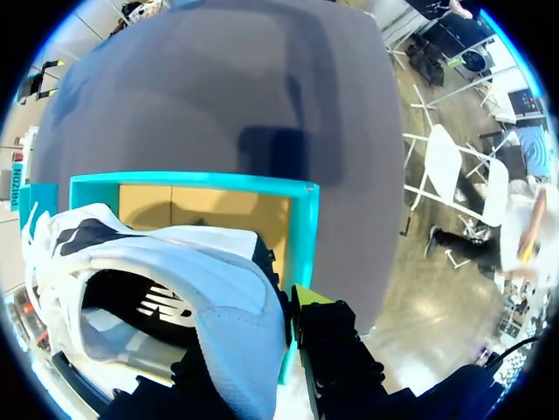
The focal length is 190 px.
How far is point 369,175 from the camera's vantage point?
1.029ft

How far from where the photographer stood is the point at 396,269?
1198 mm

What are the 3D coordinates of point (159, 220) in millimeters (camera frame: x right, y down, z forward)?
(-218, 13, 290)

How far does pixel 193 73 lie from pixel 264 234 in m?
0.362

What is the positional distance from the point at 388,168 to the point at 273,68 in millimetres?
303

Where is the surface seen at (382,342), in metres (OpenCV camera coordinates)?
(1.025, 1.266, 1.280)

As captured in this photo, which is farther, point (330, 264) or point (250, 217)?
point (330, 264)

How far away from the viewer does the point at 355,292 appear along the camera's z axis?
13.19 inches

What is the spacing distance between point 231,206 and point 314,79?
0.295 meters

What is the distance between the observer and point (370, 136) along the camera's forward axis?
12.08 inches

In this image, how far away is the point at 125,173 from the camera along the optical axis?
0.153 meters

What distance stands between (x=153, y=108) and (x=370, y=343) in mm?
2086

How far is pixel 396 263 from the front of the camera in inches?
46.93

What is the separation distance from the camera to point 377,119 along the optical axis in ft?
0.998

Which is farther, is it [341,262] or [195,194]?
[341,262]

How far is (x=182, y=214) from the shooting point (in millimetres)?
292
